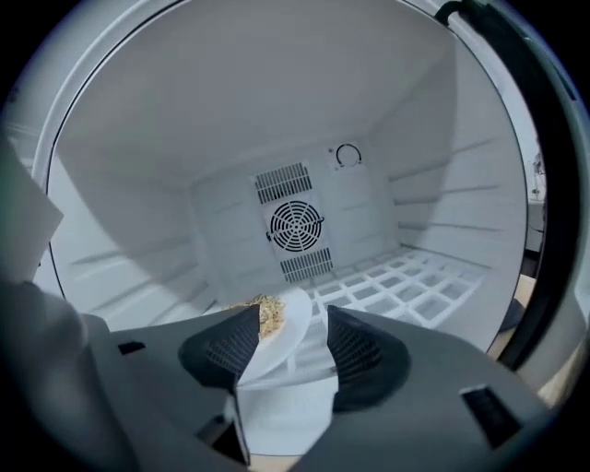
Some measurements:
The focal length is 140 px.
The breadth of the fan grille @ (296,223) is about 8 centimetres.
